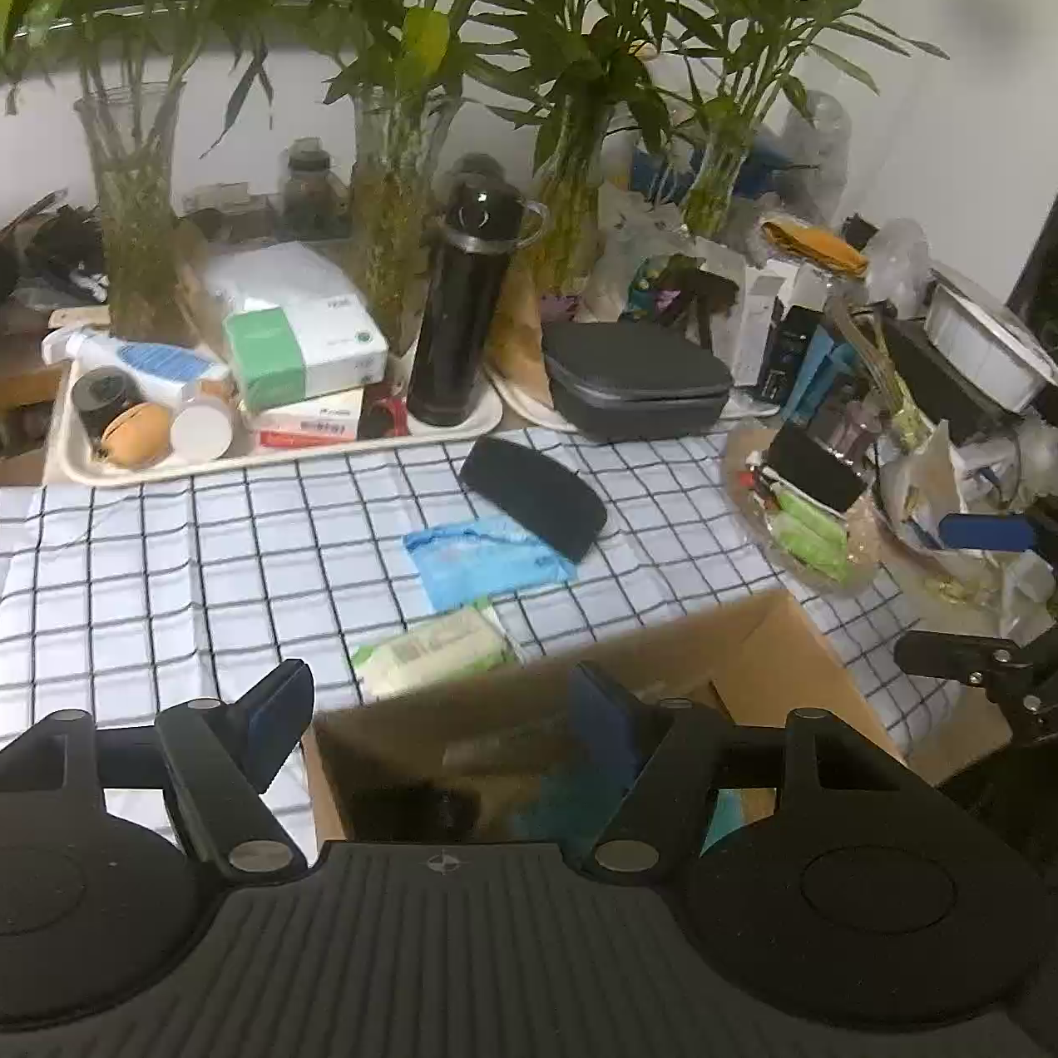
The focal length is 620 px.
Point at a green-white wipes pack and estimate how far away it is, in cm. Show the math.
Position in the image: (432, 651)
Opposite edges: (358, 675), (504, 629)
Size in pixels = √((504 − 358)² + (675 − 629)²) = 153 px
Actual size ≈ 10.7 cm
Distance from the camera = focal length × actual size / size in pixels = 620 × 10.7 / 153 = 43.4 cm
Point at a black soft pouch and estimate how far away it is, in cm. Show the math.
Position in the image: (531, 497)
Opposite edges: (472, 446), (599, 536)
Size in pixels = √((599 − 472)² + (536 − 446)²) = 156 px
Actual size ≈ 13.0 cm
Distance from the camera = focal length × actual size / size in pixels = 620 × 13.0 / 156 = 51.7 cm
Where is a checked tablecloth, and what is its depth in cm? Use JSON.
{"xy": [157, 560], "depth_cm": 43.6}
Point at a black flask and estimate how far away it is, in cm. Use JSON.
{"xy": [469, 302], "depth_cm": 50.1}
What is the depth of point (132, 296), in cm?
52.8
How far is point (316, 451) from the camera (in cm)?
52.5
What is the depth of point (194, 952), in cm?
4.4
